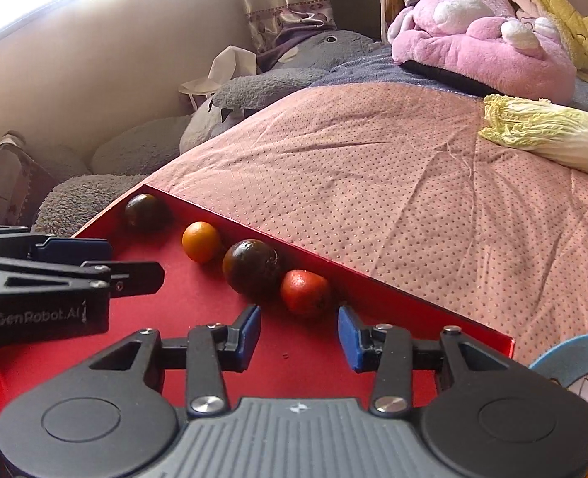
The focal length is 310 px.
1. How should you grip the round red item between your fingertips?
Close the fingers slowly and squeeze only lightly, since it may be soft and could bruise or roll away.
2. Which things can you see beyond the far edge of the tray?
A pinkish textured cloth, a pale yellow-green leafy vegetable, a pink plush item, grey cushions or fabric, and some white tissue.
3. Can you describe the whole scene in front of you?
My gripper's blue-tipped fingers are over a red tray holding a few small round items, and another gripper arm reaches in from the left. Behind the tray is a pinkish textured cloth, like a bed cover. Farther back are grey cushions or fabric, a pink plush item and what looks like a cabbage.
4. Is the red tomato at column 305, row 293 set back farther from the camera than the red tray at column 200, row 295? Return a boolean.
false
